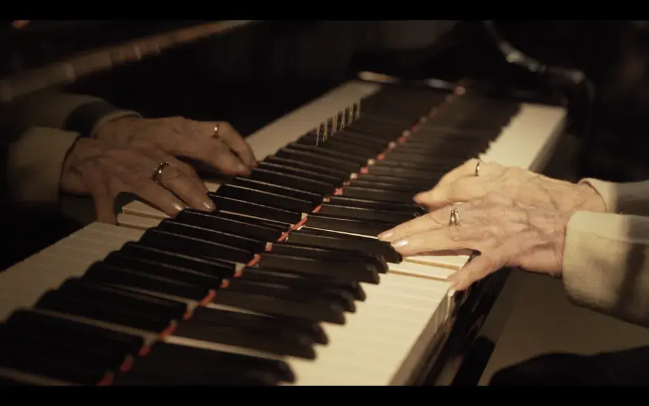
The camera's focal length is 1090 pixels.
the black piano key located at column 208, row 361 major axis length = 0.090 m
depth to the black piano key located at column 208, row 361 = 0.560 m
